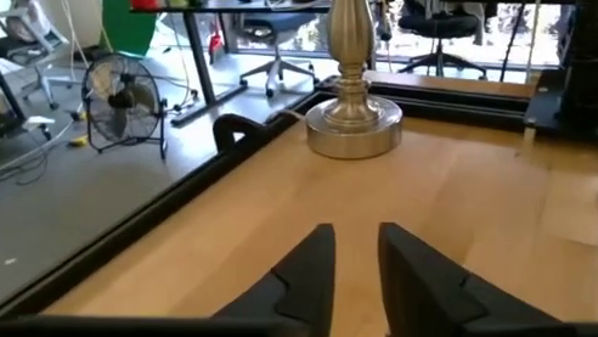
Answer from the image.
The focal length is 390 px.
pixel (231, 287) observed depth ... 1.1 ft
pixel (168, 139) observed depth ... 9.2 ft
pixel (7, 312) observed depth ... 1.1 ft
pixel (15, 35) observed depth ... 11.2 ft
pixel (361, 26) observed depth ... 1.5 ft
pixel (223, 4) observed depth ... 7.5 ft
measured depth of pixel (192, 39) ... 9.9 ft
